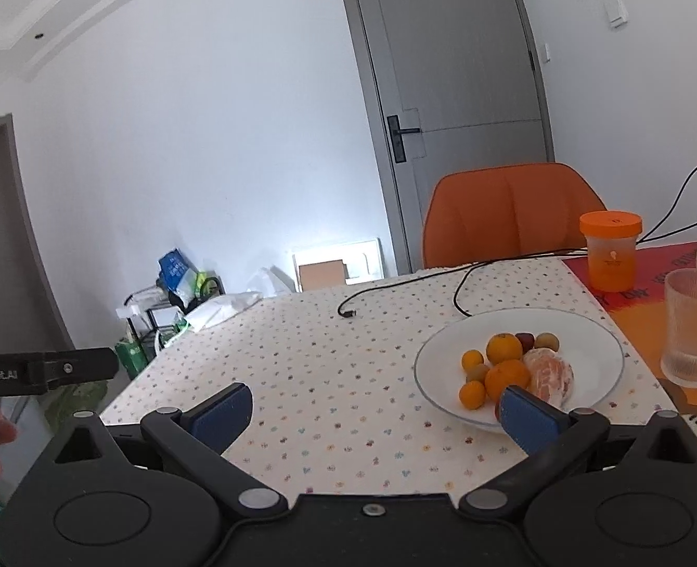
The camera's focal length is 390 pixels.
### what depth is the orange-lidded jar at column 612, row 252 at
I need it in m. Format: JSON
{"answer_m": 0.47}

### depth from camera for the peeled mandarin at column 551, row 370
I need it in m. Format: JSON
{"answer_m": 0.30}

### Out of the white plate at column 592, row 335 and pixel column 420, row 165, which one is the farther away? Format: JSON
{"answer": "pixel column 420, row 165"}

